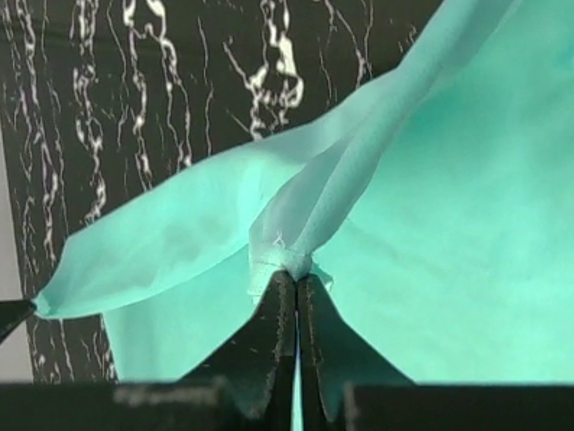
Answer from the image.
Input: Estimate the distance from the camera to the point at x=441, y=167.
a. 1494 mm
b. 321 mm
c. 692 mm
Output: b
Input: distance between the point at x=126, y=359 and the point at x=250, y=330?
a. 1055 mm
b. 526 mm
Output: b
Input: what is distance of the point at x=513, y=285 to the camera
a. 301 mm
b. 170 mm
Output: a
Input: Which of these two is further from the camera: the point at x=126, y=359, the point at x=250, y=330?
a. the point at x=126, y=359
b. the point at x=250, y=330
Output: a
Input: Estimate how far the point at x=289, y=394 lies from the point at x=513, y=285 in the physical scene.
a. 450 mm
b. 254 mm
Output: b
